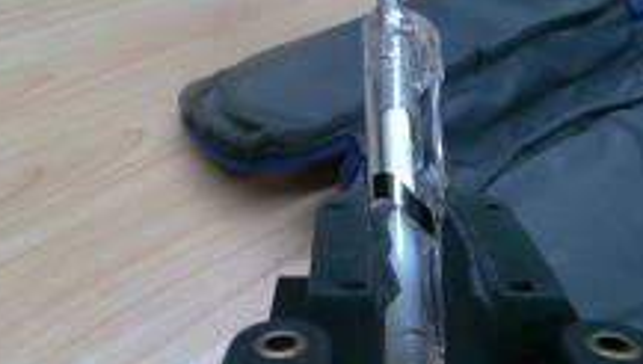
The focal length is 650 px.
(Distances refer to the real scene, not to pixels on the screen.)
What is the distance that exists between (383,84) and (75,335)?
14.0 centimetres

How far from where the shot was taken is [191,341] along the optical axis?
0.673ft

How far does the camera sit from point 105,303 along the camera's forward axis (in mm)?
216

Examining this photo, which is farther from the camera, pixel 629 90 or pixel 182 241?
pixel 629 90

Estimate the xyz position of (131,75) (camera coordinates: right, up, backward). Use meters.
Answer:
(-0.090, 0.050, -0.311)

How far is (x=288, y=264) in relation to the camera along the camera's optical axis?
0.744ft

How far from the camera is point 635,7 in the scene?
11.19 inches

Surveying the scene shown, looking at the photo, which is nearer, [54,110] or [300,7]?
[54,110]

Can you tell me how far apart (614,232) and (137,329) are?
166 millimetres

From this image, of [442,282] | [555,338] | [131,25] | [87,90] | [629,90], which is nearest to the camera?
[555,338]

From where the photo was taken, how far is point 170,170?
0.863 ft

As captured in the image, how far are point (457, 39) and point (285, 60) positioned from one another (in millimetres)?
76

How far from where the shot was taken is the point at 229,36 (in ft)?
1.097

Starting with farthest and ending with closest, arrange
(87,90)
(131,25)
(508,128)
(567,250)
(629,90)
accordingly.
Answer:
(131,25), (87,90), (629,90), (508,128), (567,250)

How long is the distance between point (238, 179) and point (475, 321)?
7.43 inches

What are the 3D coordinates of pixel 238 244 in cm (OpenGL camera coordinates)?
(-3.0, -2.3, -23.4)

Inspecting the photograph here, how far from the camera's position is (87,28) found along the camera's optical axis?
13.52 inches

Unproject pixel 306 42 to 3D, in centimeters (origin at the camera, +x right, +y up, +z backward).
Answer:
(-0.6, 6.4, -30.2)

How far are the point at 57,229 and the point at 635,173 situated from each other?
21.9 centimetres

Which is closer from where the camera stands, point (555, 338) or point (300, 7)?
point (555, 338)

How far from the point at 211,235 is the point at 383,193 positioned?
13.9 centimetres

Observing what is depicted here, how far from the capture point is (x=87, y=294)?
21.9 centimetres

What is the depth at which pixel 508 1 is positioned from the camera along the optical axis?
0.975 feet
